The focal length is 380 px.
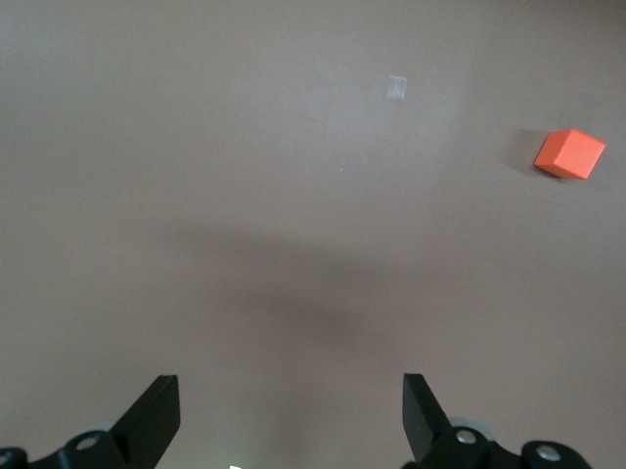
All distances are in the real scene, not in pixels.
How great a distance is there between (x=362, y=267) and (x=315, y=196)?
4.87 inches

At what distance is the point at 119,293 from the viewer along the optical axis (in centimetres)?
57.3

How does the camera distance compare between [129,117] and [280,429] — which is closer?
[129,117]

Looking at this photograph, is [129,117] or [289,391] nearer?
[129,117]

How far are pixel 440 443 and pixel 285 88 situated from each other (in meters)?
0.49

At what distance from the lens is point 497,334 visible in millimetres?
573

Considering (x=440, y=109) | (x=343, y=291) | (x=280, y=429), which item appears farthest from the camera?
(x=280, y=429)

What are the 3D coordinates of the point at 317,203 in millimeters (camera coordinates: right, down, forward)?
(2, -50, 540)

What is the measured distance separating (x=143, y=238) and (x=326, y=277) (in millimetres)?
275

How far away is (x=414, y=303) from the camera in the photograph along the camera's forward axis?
566mm

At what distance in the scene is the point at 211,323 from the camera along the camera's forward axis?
1.901 ft

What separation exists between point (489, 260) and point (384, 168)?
20.5 centimetres

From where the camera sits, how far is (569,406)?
1.951ft

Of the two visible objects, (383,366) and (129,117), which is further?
(383,366)

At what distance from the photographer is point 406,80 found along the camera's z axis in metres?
0.51

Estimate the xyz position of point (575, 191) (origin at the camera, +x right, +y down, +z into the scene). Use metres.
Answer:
(0.365, -0.067, 0.529)

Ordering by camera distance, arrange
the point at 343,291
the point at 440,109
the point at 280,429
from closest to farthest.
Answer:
the point at 440,109, the point at 343,291, the point at 280,429

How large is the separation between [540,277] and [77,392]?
2.440 feet

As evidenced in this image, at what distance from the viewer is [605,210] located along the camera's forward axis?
533 millimetres

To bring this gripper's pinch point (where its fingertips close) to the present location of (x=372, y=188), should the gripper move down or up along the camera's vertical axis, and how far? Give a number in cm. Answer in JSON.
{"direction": "up", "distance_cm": 13.4}

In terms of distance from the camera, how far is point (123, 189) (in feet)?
1.78

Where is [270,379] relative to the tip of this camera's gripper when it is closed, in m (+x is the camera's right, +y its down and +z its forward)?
(-0.061, 0.160, 0.432)

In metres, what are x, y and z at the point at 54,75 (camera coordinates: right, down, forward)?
(-0.357, -0.223, 0.513)

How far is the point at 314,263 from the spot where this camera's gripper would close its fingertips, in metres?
0.39

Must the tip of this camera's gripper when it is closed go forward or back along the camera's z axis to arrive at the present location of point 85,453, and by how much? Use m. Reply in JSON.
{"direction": "back", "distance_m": 0.066}

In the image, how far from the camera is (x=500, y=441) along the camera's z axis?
0.61 meters

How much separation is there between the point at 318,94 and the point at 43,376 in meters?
0.61
